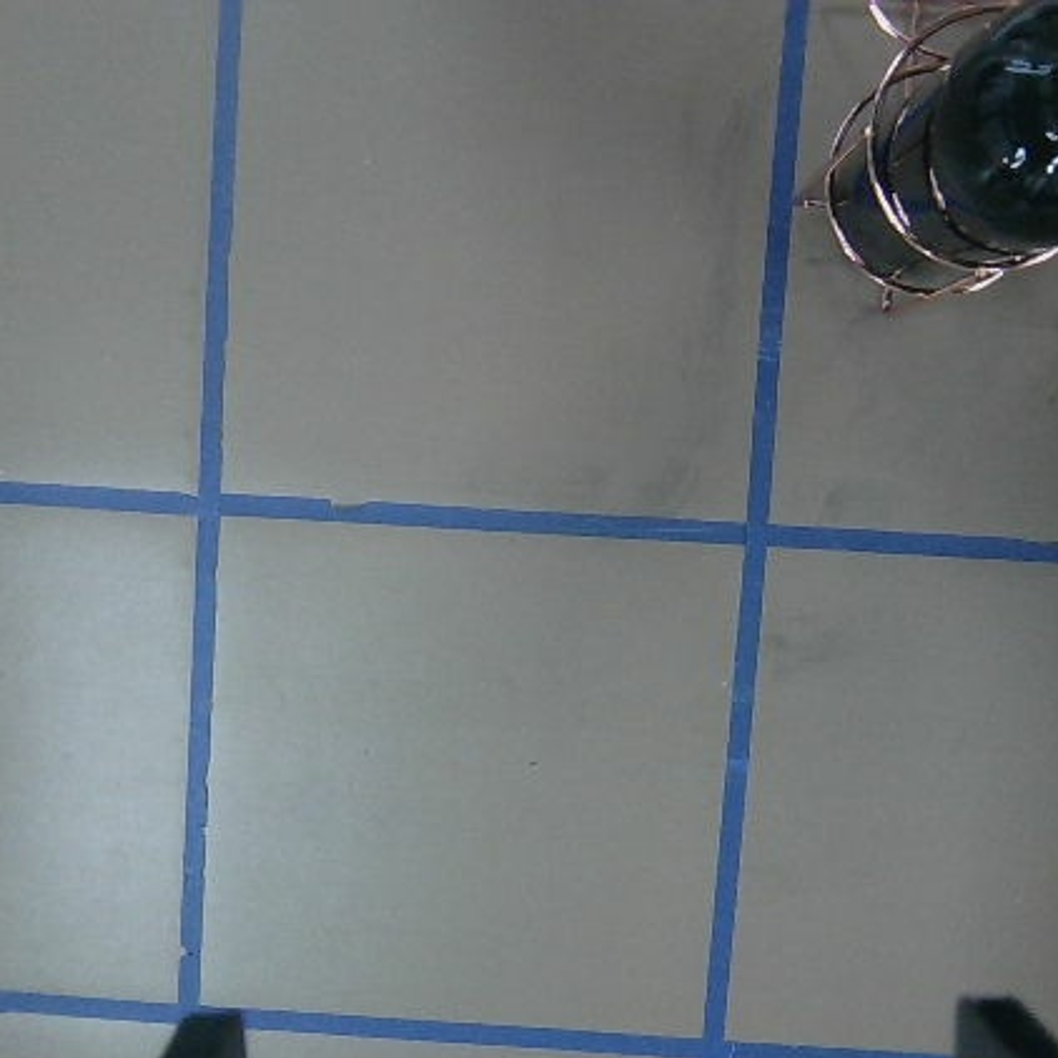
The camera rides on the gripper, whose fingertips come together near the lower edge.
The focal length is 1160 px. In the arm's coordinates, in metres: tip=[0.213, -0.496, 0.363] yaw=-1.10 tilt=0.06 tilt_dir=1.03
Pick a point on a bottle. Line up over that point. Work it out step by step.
Bottle: pixel (1049, 126)
Where the gripper would land: (564, 698)
Error right in the image ≈ 0.137 m
Error up in the image ≈ 0.183 m
Image right, in the arm's axes = (cos(yaw), sin(yaw)) = (cos(-1.10), sin(-1.10)) = (0.454, -0.891)
Image up, in the arm's axes = (-sin(yaw), cos(yaw)) = (0.891, 0.454)
Move = error right × image right + error up × image up = 0.137 × (0.454, -0.891) + 0.183 × (0.891, 0.454) = (0.225, -0.039) m
New position = tip + move = (0.213, -0.496) + (0.225, -0.039) = (0.438, -0.535) m
Length of the move = √(0.225² + (-0.039)²) = 0.228 m
Lined up before the move (within 0.02 m)? 0.228 ≥ 0.02, so no
